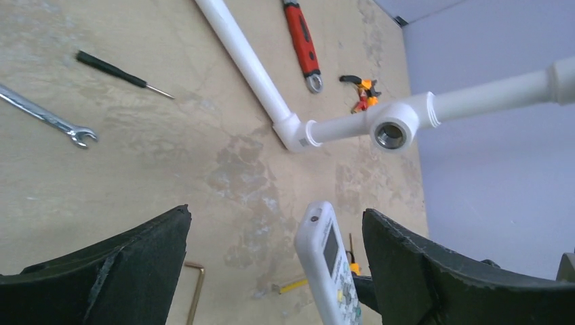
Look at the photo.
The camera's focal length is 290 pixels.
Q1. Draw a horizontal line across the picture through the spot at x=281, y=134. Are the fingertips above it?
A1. No.

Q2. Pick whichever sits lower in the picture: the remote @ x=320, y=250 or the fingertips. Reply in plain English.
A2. The remote @ x=320, y=250 is lower in the picture.

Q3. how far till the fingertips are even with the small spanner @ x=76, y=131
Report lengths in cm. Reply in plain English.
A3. The axial distance from the jaws to the small spanner @ x=76, y=131 is 8.2 cm.

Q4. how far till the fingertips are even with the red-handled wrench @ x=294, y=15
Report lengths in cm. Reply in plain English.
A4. The axial distance from the jaws to the red-handled wrench @ x=294, y=15 is 36.0 cm.

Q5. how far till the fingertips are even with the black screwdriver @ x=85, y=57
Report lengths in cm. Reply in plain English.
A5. The axial distance from the jaws to the black screwdriver @ x=85, y=57 is 13.1 cm.

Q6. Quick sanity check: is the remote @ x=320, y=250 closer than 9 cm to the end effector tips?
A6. yes

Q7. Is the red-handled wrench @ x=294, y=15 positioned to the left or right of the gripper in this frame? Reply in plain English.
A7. With respect to the fingers, the red-handled wrench @ x=294, y=15 is located on the right.

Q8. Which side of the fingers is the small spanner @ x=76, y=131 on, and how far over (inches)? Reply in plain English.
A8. The TCP must translate sideways to align with the small spanner @ x=76, y=131, by 6.0 in left.

